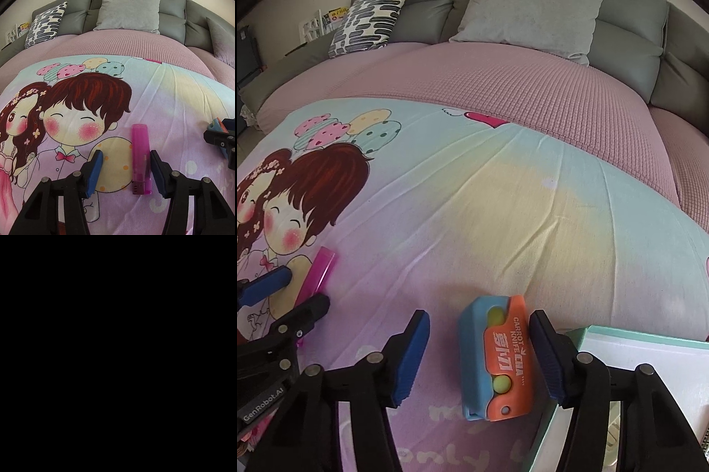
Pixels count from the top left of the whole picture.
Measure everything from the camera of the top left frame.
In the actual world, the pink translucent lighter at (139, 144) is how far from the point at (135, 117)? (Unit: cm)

3.8 centimetres.

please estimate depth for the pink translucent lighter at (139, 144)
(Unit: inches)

4.7 inches.

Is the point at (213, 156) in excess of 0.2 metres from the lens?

No.

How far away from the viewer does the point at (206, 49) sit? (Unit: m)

0.520 metres.

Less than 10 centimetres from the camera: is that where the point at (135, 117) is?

No.

